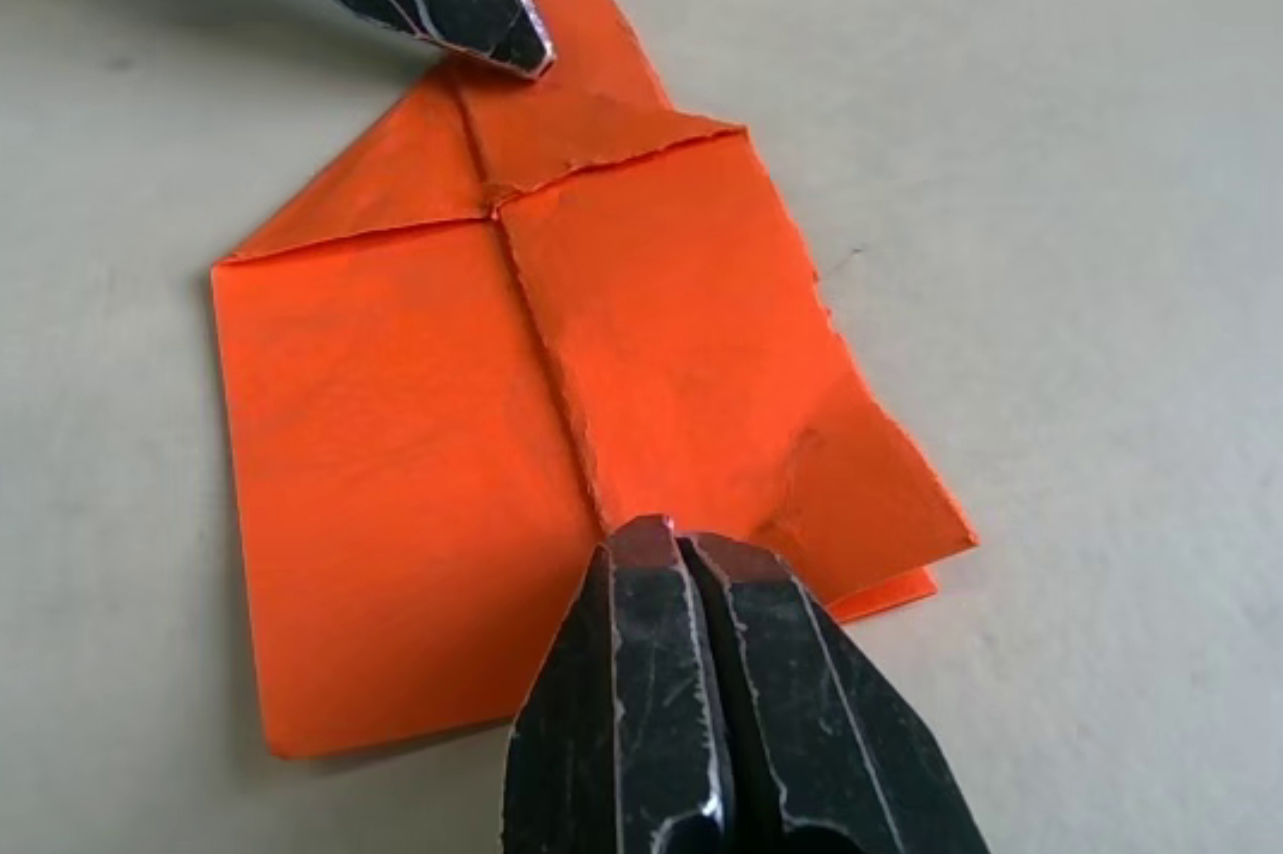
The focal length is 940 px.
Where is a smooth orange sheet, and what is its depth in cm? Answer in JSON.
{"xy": [533, 327], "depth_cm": 12.7}
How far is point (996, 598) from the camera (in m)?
0.11
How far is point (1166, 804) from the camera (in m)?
0.10
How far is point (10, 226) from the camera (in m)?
0.14
